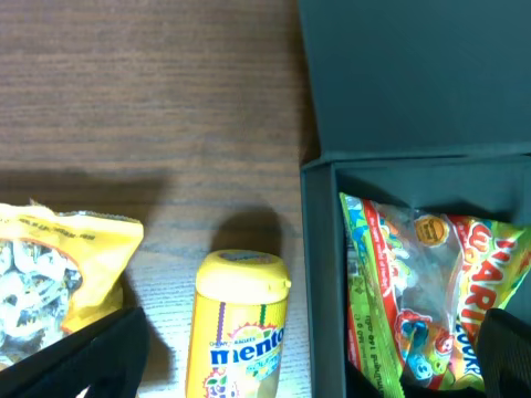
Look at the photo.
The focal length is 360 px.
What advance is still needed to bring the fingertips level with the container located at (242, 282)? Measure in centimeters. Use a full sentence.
Depth-wise, along the approach, the container located at (242, 282) lies in front of the fingers by 8.7 cm.
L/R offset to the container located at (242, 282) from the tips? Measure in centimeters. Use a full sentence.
Lining my fingers up with the container located at (242, 282) takes a sideways move of 3.7 cm left.
